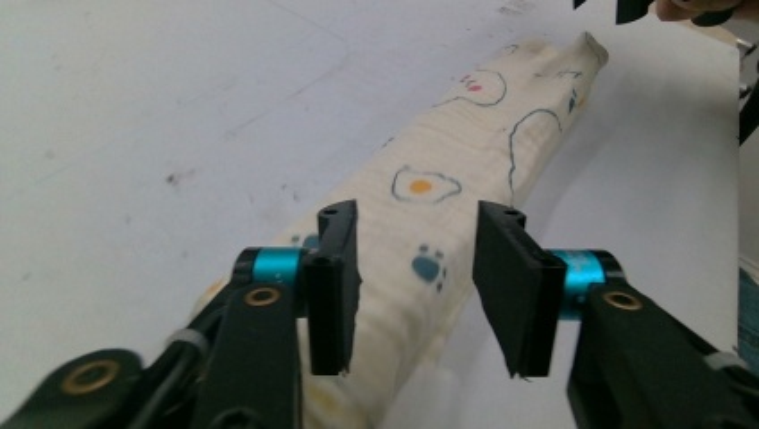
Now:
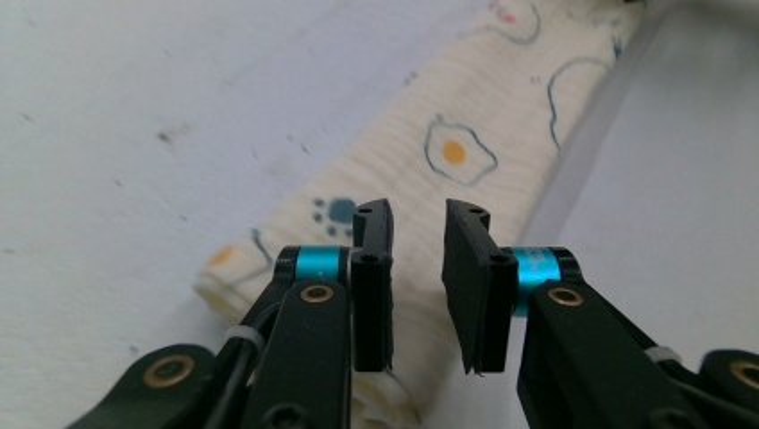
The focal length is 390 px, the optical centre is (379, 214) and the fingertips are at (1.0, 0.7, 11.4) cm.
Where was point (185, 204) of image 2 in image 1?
[187, 242]
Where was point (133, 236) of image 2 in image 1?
[138, 269]
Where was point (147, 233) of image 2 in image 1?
[151, 267]
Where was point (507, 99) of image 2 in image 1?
[472, 149]
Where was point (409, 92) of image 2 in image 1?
[384, 151]
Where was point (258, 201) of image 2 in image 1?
[252, 242]
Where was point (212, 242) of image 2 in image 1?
[208, 277]
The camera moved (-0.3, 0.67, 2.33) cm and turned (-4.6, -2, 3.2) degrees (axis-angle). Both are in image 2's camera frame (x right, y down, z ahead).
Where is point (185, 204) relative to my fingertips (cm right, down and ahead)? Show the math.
In image 1: (187, 242)
Lens distortion: small
With the camera's turn undone = (187, 242) rotated by (4.6, 2, -3.2) degrees = (205, 221)
Parallax in x = 205 − 185 = 20 px
Pixels from centre = 205 − 379 = -174 px
Depth = (focal length × move right − pixels from centre × move ahead) / parallax = (390 × (-0.3) − (-174) × 2.33) / 20 = (-117 − (-405.42)) / 20 = 288.42 / 20 = 14.4 cm
Right of the camera = (x − centre x) × depth / focal length = (185 − 379) × 14.4 / 390 = -7.2 cm
Down from the camera = (y − centre y) × depth / focal length = (204 − 214) × 14.4 / 390 = -0.4 cm
Offset = (right, down, depth) − fingertips = (-7.2, -0.4, 14.4) − (1.0, 0.7, 11.4) = (-8.2, -1.1, 3.0) cm
If I closed now, would that point be between the fingertips? no
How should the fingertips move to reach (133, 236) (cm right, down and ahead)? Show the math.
In image 1: (138, 269)
Lens distortion: small
With the camera's turn undone = (138, 269) rotated by (4.6, 2, -3.2) degrees = (161, 249)
Parallax in x = 161 − 133 = 28 px
Pixels from centre = 161 − 379 = -218 px
Depth = (focal length × move right − pixels from centre × move ahead) / parallax = (390 × (-0.3) − (-218) × 2.33) / 28 = (-117 − (-507.94)) / 28 = 390.94 / 28 = 14.0 cm
Right of the camera = (x − centre x) × depth / focal length = (133 − 379) × 14.0 / 390 = -8.8 cm
Down from the camera = (y − centre y) × depth / focal length = (236 − 214) × 14.0 / 390 = 0.8 cm
Offset = (right, down, depth) − fingertips = (-8.8, 0.8, 14.0) − (1.0, 0.7, 11.4) = (-9.8, 0.1, 2.6) cm
If I closed now, would that point be between the fingertips? no
